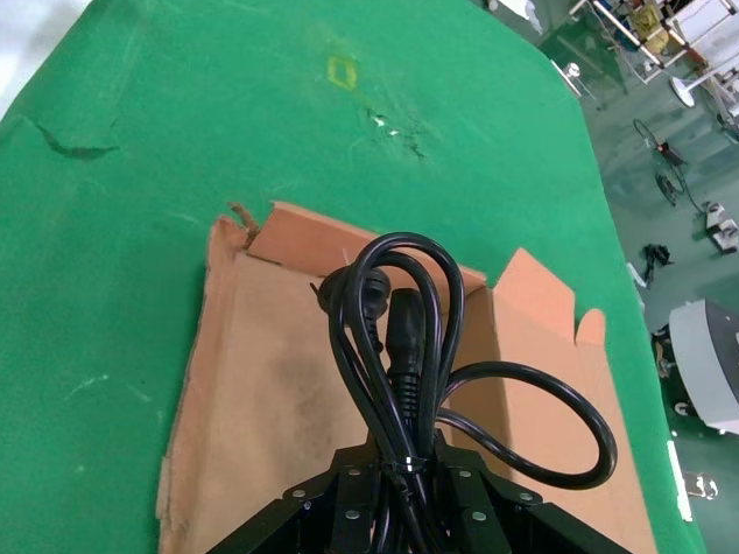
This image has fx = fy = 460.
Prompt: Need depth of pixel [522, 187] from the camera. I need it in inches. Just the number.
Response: 21.6

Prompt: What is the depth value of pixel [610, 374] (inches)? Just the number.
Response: 18.9

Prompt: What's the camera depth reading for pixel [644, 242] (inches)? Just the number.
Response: 104.4

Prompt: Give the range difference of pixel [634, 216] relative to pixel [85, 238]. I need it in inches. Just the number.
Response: 97.4

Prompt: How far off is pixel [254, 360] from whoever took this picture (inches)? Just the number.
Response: 11.2

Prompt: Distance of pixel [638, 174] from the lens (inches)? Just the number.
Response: 120.3

